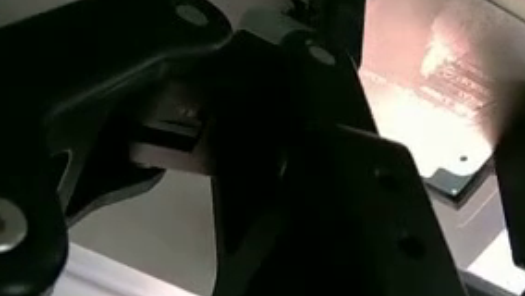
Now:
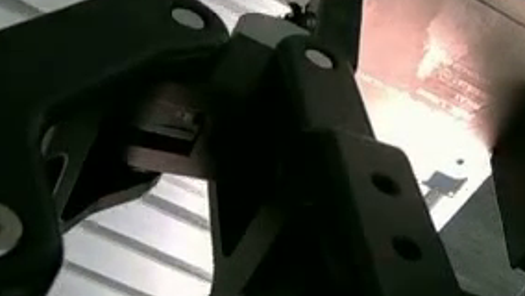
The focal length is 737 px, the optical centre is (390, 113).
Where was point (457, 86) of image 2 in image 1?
moved
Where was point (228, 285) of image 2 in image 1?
on the gripper
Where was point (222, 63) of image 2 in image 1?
on the gripper
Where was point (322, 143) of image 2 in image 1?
on the gripper
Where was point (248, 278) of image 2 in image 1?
on the gripper
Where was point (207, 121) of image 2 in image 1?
on the gripper
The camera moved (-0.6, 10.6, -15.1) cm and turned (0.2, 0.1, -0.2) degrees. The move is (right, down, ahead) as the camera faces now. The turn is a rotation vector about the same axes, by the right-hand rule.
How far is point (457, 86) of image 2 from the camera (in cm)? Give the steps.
In image 1: it moved, so can't triangulate
Depth ≈ 15.0 cm
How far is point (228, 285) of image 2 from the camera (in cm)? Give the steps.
In image 1: it moves with the camera, so can't triangulate
Depth ≈ 9.8 cm
